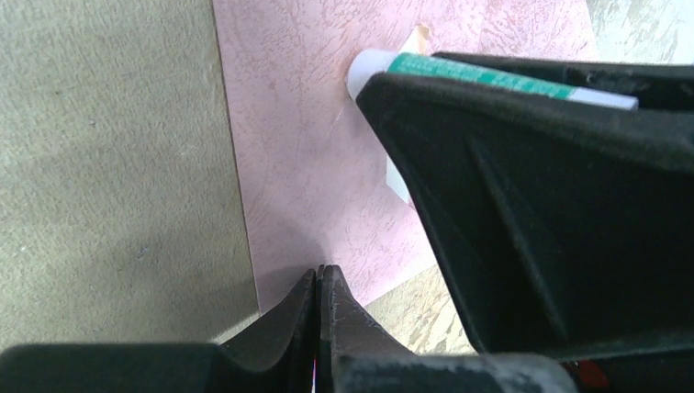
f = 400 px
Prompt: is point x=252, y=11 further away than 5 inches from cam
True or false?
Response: False

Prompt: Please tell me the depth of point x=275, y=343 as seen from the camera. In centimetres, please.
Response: 7.5 centimetres

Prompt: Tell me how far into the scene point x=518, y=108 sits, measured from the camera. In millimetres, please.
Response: 80 millimetres

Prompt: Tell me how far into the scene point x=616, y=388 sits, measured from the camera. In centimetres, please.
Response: 8.6 centimetres

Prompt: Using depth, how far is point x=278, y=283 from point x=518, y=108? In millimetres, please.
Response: 98 millimetres

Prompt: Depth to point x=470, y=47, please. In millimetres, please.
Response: 162 millimetres

